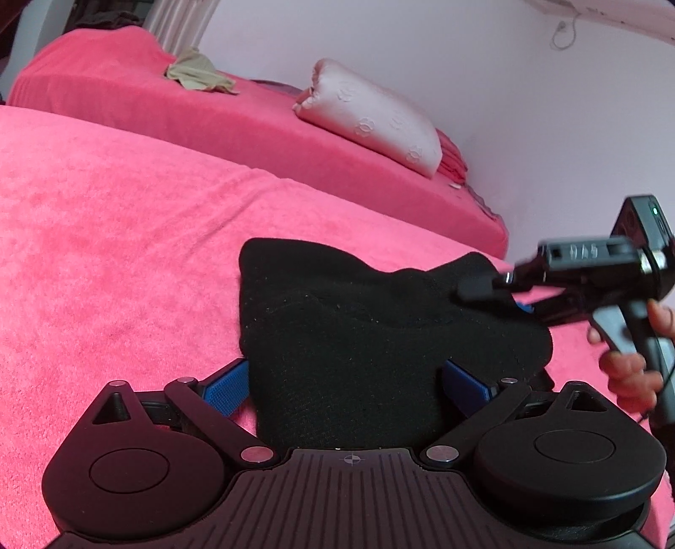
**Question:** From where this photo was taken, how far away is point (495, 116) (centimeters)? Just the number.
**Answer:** 138.4

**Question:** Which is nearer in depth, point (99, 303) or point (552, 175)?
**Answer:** point (99, 303)

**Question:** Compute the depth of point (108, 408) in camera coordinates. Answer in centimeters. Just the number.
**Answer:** 7.2

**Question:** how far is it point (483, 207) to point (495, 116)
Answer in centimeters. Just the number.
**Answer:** 62.9

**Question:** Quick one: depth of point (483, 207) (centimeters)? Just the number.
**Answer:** 123.9

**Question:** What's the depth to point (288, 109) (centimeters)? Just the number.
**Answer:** 89.8

